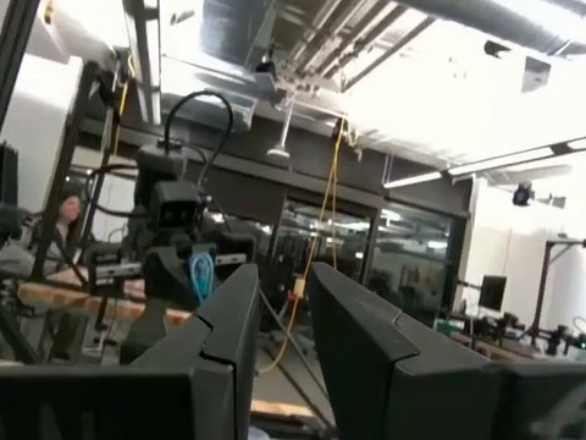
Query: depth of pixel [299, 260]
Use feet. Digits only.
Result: 16.3
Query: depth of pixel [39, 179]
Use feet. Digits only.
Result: 12.9
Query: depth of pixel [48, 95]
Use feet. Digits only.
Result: 13.0
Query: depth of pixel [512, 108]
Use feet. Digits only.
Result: 12.2
